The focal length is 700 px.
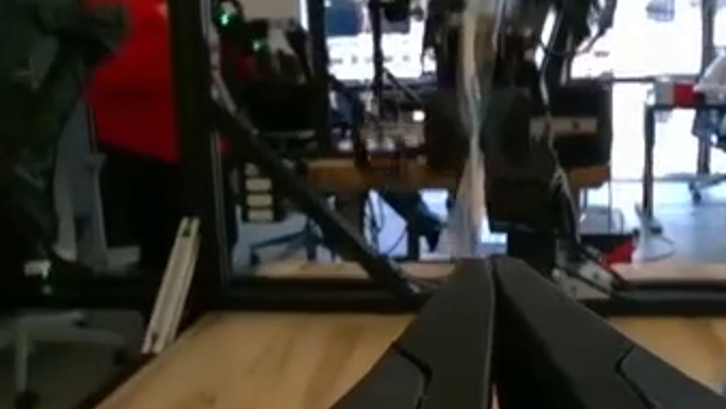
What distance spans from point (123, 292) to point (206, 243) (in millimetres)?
131

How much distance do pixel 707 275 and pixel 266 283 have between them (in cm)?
50.3

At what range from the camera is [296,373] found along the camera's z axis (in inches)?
24.72

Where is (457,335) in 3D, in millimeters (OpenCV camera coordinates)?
(11, 15, 78)

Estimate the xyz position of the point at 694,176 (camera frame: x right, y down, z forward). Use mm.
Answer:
(1862, -154, 3723)

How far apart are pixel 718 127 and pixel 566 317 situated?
4.030 metres

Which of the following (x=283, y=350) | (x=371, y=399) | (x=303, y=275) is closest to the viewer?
(x=371, y=399)

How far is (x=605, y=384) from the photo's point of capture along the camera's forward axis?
6.6cm

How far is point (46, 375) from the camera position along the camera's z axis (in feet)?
8.545

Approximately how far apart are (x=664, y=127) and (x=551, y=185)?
342.0cm

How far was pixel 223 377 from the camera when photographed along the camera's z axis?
62.9 centimetres

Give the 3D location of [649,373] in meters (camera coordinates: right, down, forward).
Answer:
(0.028, 0.017, 0.067)

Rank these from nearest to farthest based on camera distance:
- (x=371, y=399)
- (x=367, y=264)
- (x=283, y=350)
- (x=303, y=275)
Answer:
1. (x=371, y=399)
2. (x=283, y=350)
3. (x=367, y=264)
4. (x=303, y=275)

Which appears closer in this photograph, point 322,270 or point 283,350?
point 283,350

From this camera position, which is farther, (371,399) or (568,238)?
(568,238)

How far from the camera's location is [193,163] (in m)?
0.759

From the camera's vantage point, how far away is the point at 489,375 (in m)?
0.070

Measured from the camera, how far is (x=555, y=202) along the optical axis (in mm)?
697

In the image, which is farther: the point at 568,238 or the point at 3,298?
the point at 3,298

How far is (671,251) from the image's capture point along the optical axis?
315.3cm

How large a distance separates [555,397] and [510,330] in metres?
0.016

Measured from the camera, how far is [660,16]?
393.4cm
